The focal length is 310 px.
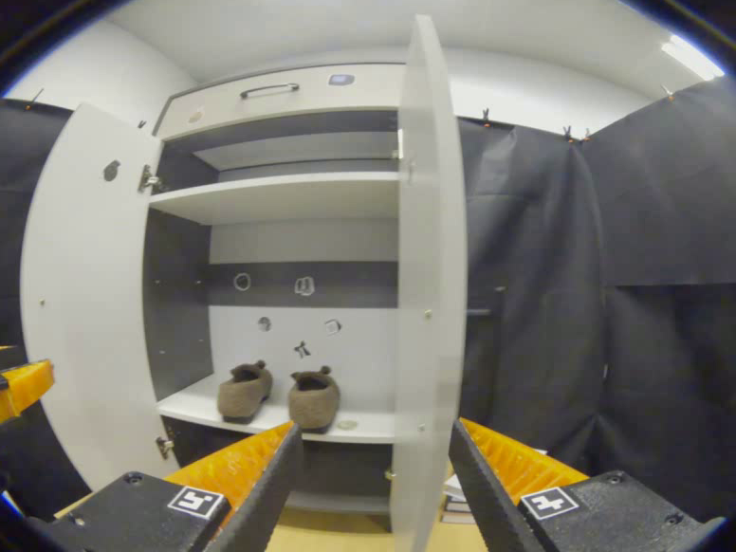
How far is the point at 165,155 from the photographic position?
472 mm

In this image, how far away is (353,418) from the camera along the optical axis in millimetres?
483

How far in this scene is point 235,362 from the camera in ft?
2.306

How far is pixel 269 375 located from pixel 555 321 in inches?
37.22

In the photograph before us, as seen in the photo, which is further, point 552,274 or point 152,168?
point 552,274

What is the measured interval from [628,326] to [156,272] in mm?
1347

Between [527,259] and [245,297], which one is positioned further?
[527,259]

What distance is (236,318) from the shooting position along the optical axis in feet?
2.329

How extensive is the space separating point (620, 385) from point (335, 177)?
3.796 ft

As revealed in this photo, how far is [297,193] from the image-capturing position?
503mm

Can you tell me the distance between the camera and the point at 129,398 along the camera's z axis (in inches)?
13.98

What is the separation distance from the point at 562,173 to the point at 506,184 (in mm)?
279

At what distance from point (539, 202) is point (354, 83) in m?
0.848

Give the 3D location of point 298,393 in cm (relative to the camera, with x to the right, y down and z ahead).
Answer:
(-11.1, 20.5, 43.3)

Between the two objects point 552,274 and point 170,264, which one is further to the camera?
point 552,274

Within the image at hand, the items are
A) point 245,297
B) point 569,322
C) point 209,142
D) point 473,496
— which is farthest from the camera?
point 569,322

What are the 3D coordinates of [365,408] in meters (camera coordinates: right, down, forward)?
(-0.005, 0.287, 0.533)

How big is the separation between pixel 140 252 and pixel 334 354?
50.3cm

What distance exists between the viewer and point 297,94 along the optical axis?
0.466 m

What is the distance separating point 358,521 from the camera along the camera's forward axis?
0.452 m

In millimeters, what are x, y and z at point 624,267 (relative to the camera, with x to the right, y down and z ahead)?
(883, -66, 771)

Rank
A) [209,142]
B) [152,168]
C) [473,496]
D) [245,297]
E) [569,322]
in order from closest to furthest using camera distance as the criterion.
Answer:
[473,496], [152,168], [209,142], [245,297], [569,322]

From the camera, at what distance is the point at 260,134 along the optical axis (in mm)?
539
